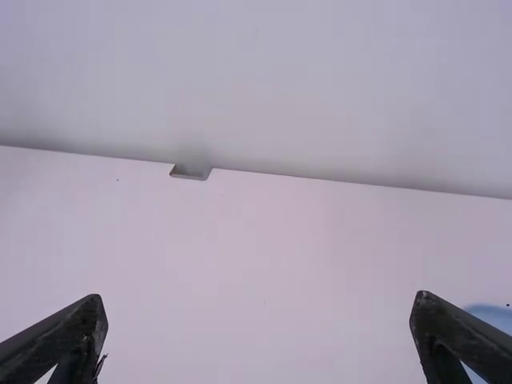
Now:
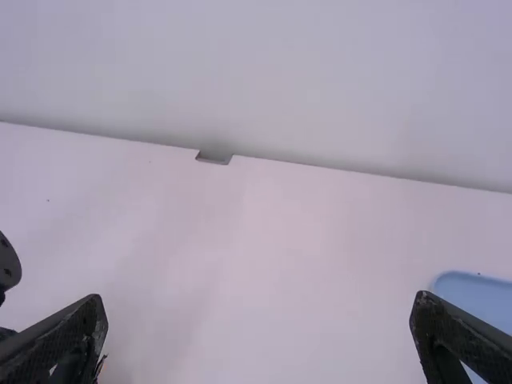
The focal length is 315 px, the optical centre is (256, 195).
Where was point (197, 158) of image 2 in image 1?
[171, 174]
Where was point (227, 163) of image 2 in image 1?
[205, 178]
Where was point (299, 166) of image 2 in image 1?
[287, 178]
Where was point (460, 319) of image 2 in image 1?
on the gripper
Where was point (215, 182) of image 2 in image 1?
[191, 201]
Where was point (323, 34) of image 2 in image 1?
[307, 25]
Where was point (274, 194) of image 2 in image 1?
[259, 213]
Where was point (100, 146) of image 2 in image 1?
[64, 164]
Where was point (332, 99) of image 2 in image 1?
[321, 101]
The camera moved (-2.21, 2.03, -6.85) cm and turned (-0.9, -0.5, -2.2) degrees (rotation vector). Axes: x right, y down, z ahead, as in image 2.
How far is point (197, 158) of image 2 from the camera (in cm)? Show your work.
Same point in image 1: (171, 174)
Lens distortion: small
With the camera's turn undone = (171, 174) rotated by (0.9, 0.5, 2.2) degrees = (175, 166)
Parallax in x = 175 - 197 = -22 px
Pixels from centre = 175 - 256 = -81 px
Depth = (focal length * move right - pixels from centre * move ahead) / parallax = (315 * (-2.21) - (-81) * (-6.85)) / (-22) = (-696.15 - 554.85) / (-22) = -1251 / (-22) = 56.9 cm
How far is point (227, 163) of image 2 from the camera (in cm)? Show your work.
Same point in image 1: (205, 178)
Lens distortion: small
With the camera's turn undone = (205, 178) rotated by (0.9, 0.5, 2.2) degrees = (209, 171)
Parallax in x = 209 - 227 = -18 px
Pixels from centre = 209 - 256 = -47 px
Depth = (focal length * move right - pixels from centre * move ahead) / parallax = (315 * (-2.21) - (-47) * (-6.85)) / (-18) = (-696.15 - 321.95) / (-18) = -1018.1 / (-18) = 56.6 cm
